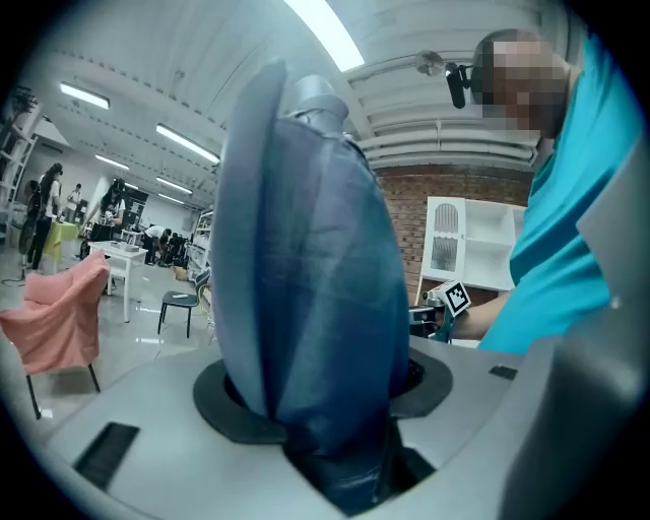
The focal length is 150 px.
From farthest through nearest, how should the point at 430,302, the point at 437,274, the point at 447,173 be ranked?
the point at 447,173 > the point at 437,274 > the point at 430,302

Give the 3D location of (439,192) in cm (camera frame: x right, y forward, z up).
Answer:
(115.8, 126.9, 67.4)

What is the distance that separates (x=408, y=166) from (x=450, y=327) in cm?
186.9

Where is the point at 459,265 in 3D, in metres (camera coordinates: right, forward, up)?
(0.938, 0.866, -0.045)

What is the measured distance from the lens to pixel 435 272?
956 mm

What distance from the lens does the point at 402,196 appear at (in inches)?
58.06

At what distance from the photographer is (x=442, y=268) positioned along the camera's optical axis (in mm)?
934

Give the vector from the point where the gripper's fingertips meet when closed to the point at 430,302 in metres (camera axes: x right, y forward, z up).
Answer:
(0.233, 0.194, -0.045)

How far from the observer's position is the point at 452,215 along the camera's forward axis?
94.3cm

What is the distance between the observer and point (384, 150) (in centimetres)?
138.0

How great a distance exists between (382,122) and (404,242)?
1.392m

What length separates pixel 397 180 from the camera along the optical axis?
153.6 centimetres

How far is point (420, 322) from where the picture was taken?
0.278 m

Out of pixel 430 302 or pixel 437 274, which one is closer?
pixel 430 302

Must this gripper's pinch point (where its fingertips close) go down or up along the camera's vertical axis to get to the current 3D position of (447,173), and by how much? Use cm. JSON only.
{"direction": "up", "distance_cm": 96.3}

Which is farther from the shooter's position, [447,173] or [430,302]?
[447,173]

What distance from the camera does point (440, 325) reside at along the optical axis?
0.270 meters

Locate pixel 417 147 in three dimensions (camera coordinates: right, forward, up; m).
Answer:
(0.916, 1.174, 1.095)

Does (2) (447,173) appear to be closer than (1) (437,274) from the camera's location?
No

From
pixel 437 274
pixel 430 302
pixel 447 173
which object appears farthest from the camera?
pixel 447 173

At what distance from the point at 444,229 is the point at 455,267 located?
29.7cm

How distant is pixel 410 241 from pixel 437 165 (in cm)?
95.3

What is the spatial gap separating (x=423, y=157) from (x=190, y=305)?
2.923m

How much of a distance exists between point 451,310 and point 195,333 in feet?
7.574

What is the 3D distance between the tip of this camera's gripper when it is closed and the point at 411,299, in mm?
1438

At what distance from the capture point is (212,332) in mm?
1604
